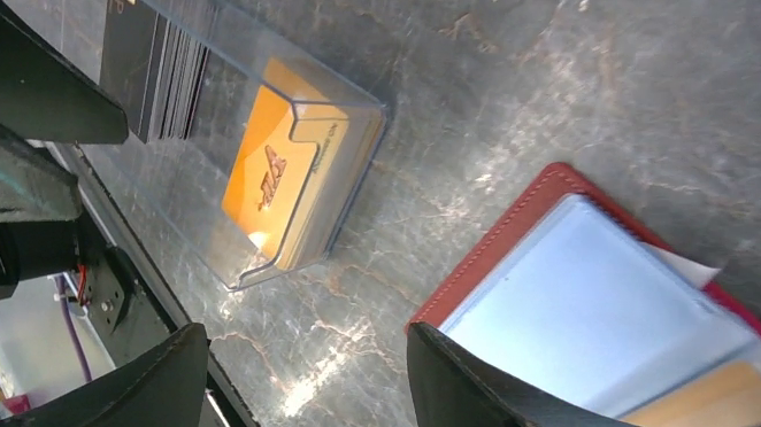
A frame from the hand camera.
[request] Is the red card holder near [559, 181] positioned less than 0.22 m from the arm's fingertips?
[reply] yep
